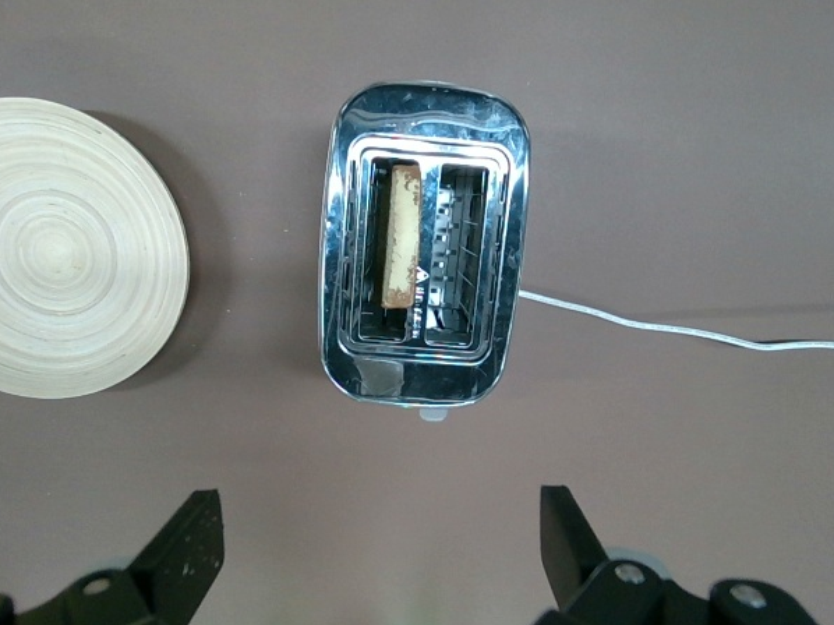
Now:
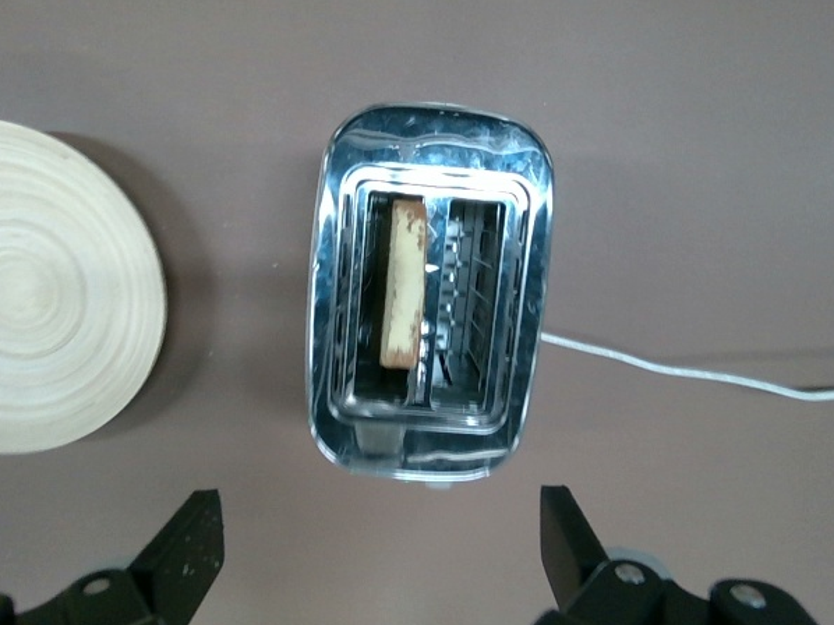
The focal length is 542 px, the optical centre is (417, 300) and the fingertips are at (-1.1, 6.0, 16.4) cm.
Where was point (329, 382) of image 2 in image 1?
[339, 321]
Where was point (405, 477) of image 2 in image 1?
[403, 405]
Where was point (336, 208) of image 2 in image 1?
[344, 172]
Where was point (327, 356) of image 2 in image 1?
[336, 299]
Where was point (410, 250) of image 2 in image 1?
[407, 205]
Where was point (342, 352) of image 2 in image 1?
[349, 296]
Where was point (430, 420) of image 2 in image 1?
[425, 354]
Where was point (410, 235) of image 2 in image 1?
[407, 192]
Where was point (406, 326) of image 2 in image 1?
[404, 268]
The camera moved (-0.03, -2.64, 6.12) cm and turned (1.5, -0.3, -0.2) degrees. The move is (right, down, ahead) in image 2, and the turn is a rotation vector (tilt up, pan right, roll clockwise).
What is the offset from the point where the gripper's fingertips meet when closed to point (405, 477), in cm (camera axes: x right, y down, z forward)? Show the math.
Same point in image 1: (403, 405)
Lens distortion: small
Corrected for the turn = (403, 405) rotated by (-1.5, 0.3, 0.2) degrees = (405, 420)
Parallax in y = 420 - 477 = -57 px
Pixels from centre = 420 - 300 = 120 px
Depth = (focal length · move down - pixels from centre · move ahead) / parallax = (542 · (-2.64) - 120 · 6.12) / (-57) = (-1430.88 - 734.4) / (-57) = -2165.28 / (-57) = 38.0 cm
Right of the camera = (x - centre x) · depth / focal length = (405 - 417) · 38.0 / 542 = -0.8 cm
Down from the camera = (y - centre y) · depth / focal length = (477 - 300) · 38.0 / 542 = 12.4 cm
From the fingertips = (right, down, depth) - fingertips = (-0.8, 12.4, 38.0) - (-1.1, 6.0, 16.4) = (0.3, 6.4, 21.6) cm
Between the fingers? no
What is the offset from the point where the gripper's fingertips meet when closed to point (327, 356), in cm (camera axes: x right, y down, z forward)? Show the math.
Same point in image 1: (336, 299)
Lens distortion: small
Corrected for the turn = (336, 299) rotated by (-1.5, 0.3, 0.2) degrees = (339, 313)
Parallax in y = 313 - 356 = -43 px
Pixels from centre = 313 - 300 = 13 px
Depth = (focal length · move down - pixels from centre · move ahead) / parallax = (542 · (-2.64) - 13 · 6.12) / (-43) = (-1430.88 - 79.56) / (-43) = -1510.44 / (-43) = 35.1 cm
Right of the camera = (x - centre x) · depth / focal length = (327 - 417) · 35.1 / 542 = -5.8 cm
Down from the camera = (y - centre y) · depth / focal length = (356 - 300) · 35.1 / 542 = 3.6 cm
From the fingertips = (right, down, depth) - fingertips = (-5.8, 3.6, 35.1) - (-1.1, 6.0, 16.4) = (-4.7, -2.4, 18.7) cm
Between the fingers? no
